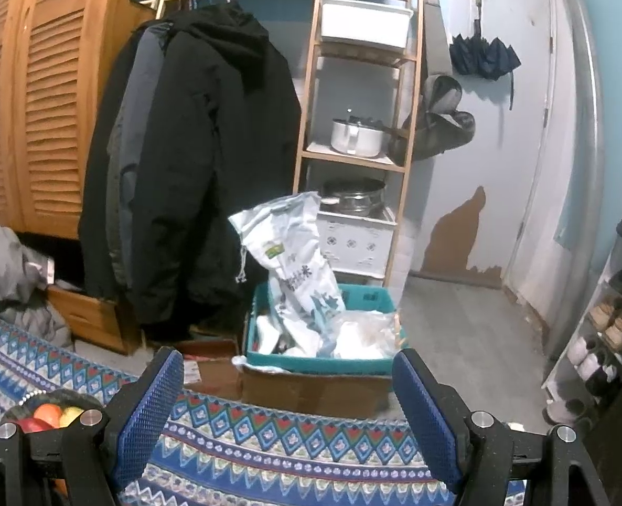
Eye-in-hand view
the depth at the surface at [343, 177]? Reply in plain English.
1.063 m or so.

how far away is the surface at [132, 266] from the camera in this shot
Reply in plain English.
Around 0.640 m.

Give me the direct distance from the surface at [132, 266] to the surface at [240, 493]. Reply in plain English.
0.520 m

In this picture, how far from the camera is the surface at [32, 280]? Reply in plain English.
Looks like 0.733 m.

